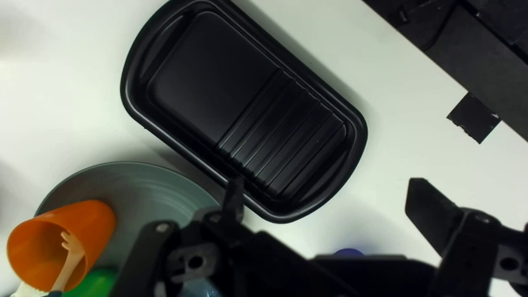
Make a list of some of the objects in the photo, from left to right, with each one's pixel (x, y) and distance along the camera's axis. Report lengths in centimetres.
orange cup: [36, 253], 31.8 cm
gray plate: [138, 194], 36.6 cm
black plastic tray: [202, 76], 34.0 cm

